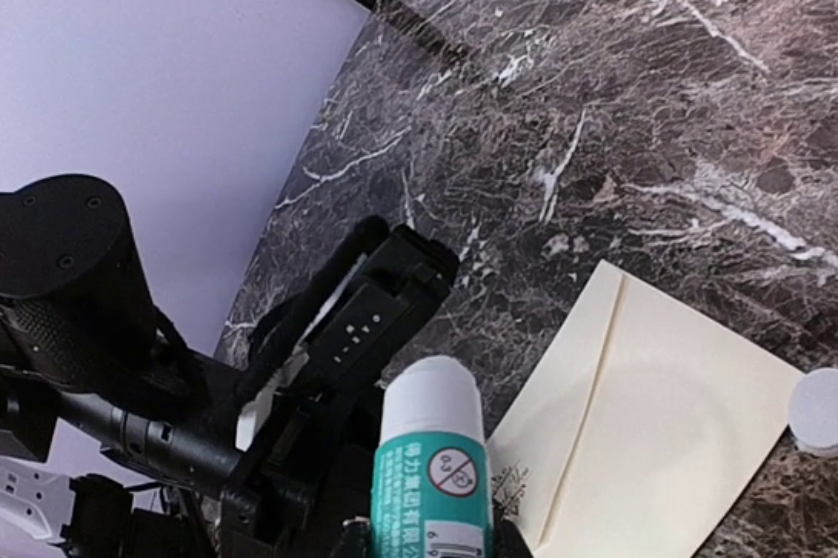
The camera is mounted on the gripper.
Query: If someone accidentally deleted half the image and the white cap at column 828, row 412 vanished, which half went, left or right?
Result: right
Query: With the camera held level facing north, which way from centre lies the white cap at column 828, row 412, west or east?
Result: east
